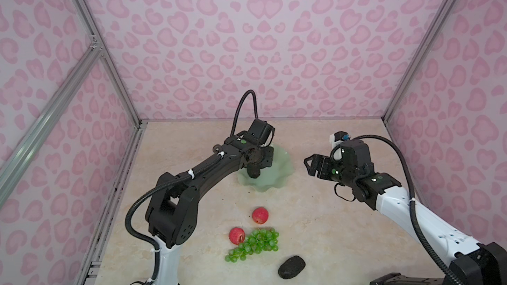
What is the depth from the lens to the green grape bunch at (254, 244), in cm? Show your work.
Edge pixels: (228, 251), (279, 236)
Physical span ≈ 16.9 cm
Span in the image = sqrt((279 - 228)^2 + (251 - 236)^2) = 53 px
Focal length ≈ 260 px
Depth = focal length * physical span / span in the image = 260 * 16.9 / 53 = 82.9 cm
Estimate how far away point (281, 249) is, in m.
0.86
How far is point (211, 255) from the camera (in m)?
0.85
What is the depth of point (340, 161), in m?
0.77
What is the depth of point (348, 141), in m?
0.68
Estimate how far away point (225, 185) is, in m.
1.01
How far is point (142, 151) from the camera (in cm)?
113.3
